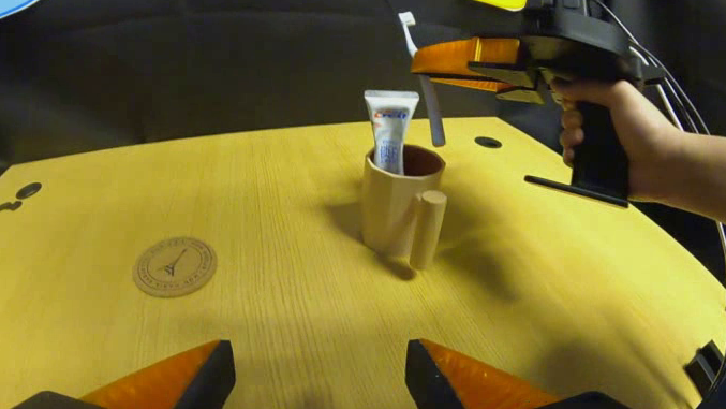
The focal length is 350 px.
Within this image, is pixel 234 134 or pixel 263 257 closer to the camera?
pixel 263 257

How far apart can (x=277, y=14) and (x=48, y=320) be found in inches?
21.13

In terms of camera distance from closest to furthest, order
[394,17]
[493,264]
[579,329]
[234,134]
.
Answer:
[579,329], [493,264], [394,17], [234,134]

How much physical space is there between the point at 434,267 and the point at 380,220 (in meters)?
0.076

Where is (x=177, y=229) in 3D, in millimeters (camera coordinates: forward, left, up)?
(352, 212, -34)

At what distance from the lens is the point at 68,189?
1.274 ft

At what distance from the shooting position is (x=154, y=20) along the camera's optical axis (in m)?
0.369

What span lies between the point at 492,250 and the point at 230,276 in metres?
0.270

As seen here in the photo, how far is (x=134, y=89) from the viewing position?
1.453 ft

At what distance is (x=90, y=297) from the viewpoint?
244 millimetres

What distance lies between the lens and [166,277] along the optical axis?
287mm

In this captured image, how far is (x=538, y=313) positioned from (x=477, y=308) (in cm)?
6.3

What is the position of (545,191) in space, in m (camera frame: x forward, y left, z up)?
(0.462, -0.274, 0.020)

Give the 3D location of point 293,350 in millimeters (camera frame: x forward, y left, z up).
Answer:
(242, 51, -130)

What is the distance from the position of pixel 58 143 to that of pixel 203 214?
398mm

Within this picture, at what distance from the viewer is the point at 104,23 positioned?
33.0 cm

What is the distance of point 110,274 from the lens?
10.84 inches

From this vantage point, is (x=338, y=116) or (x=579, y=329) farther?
(x=338, y=116)

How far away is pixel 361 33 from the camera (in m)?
0.494

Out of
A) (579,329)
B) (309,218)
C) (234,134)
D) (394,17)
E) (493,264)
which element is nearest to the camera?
(579,329)

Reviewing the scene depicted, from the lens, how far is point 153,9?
35.3 cm

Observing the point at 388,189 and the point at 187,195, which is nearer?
the point at 388,189

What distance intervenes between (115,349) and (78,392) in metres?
0.060
